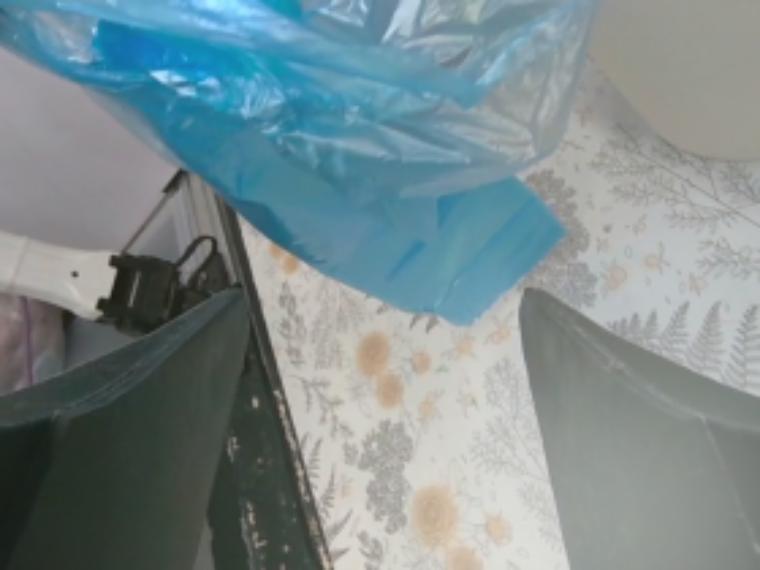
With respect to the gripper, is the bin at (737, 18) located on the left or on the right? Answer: right
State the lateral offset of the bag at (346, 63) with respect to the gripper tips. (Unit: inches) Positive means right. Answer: -0.4
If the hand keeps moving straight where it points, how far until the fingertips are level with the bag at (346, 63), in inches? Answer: 1.9
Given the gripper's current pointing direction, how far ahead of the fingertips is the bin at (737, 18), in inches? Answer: 5.8
